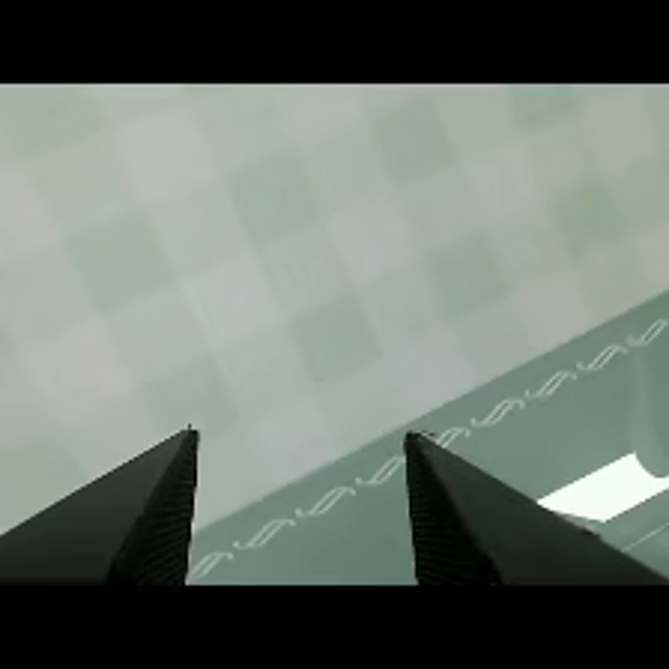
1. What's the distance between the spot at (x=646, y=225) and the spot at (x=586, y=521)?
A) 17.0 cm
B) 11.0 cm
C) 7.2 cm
A)
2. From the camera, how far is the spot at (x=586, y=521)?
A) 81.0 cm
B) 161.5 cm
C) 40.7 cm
C)
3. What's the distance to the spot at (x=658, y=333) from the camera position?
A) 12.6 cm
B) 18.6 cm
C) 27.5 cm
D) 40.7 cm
D)
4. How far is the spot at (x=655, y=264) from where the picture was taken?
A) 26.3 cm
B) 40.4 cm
B)
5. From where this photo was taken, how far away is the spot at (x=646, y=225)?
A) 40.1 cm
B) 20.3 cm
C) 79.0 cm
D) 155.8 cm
A)
